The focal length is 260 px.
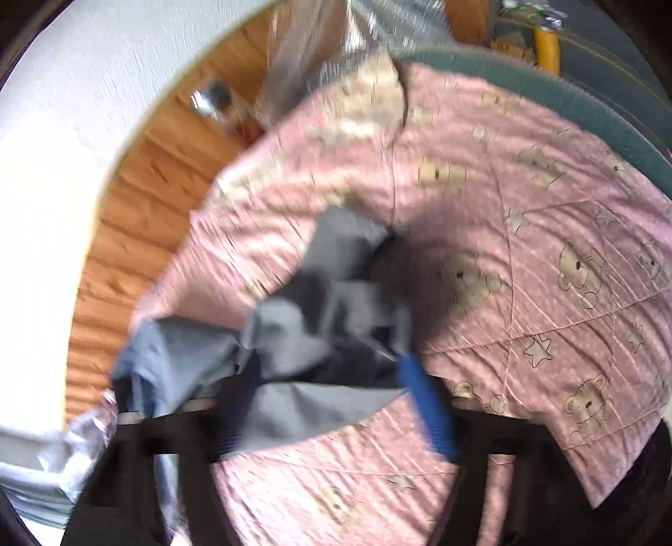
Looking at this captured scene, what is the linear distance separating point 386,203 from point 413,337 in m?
0.136

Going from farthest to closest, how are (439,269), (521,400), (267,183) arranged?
(267,183) → (439,269) → (521,400)

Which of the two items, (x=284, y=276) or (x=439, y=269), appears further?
(x=284, y=276)

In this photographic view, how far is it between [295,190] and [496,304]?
27.1 cm

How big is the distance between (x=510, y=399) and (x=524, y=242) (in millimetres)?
131

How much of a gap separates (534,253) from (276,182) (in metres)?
0.331

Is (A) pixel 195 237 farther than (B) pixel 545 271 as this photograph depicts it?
Yes

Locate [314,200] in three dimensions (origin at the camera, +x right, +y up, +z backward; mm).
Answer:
(-21, 104, -303)

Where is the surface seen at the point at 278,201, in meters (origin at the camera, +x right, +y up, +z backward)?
(-0.072, 0.115, -0.336)

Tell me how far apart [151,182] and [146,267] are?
0.184m

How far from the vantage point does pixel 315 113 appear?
332 millimetres

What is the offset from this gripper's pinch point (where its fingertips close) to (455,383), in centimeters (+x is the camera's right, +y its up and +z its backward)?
(9.9, -4.3, -5.2)

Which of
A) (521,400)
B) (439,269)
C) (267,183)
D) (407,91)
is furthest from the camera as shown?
(267,183)

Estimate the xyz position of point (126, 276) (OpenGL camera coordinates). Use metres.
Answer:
(-0.438, 0.020, -0.425)

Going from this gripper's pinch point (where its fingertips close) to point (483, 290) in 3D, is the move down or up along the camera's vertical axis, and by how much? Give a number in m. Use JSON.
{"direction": "up", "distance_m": 0.033}

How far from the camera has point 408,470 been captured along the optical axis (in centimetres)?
17.6

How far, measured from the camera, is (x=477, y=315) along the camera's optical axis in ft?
0.610

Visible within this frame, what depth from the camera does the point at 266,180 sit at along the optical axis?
14.06 inches

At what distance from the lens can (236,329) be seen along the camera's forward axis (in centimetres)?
31.7

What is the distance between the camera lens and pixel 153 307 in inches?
18.61

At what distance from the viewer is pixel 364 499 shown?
0.185 metres

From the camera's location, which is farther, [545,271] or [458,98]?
[458,98]

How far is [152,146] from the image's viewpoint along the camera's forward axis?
13.01 inches

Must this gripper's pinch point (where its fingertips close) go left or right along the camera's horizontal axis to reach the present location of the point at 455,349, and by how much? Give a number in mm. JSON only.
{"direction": "right", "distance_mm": 100}

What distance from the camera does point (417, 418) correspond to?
0.189 m

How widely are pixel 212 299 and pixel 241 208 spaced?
0.489 feet

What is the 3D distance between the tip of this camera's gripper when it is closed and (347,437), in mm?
136
